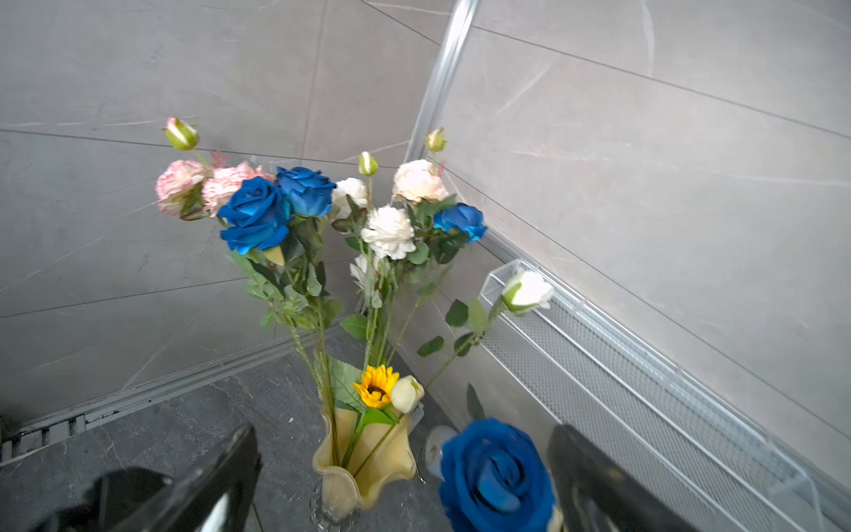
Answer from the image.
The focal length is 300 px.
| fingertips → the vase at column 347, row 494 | 0.355 m. |
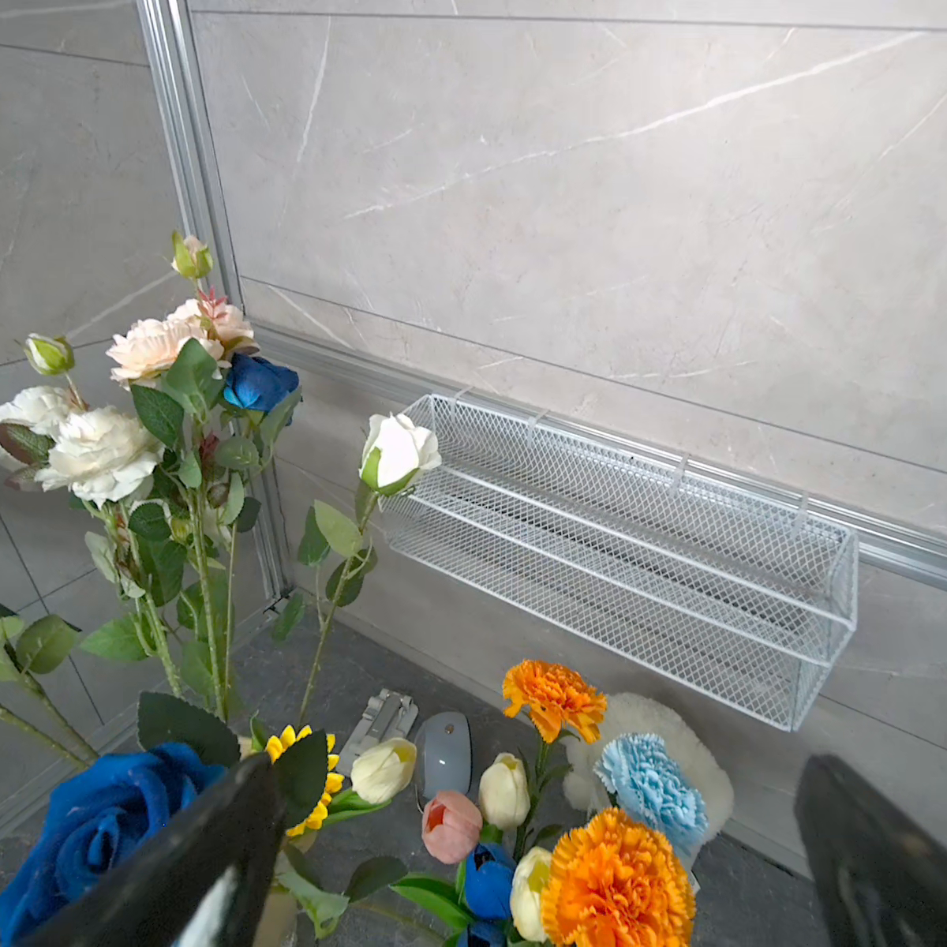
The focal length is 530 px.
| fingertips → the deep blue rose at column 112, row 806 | 0.174 m. |
